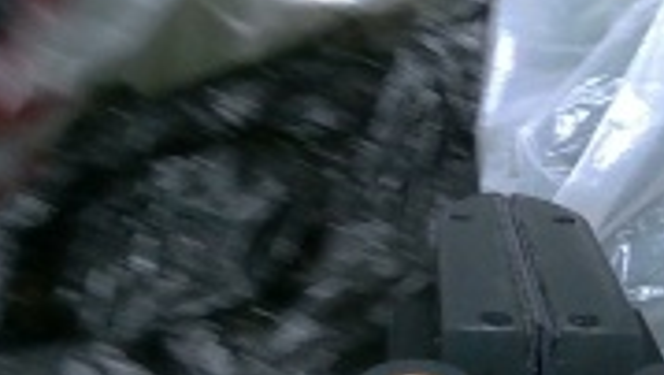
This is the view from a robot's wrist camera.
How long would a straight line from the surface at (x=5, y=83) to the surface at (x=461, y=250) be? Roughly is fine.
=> 86 millimeters
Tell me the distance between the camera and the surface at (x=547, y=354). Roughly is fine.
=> 77 millimeters
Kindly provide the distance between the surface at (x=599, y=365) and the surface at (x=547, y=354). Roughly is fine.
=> 5 millimeters
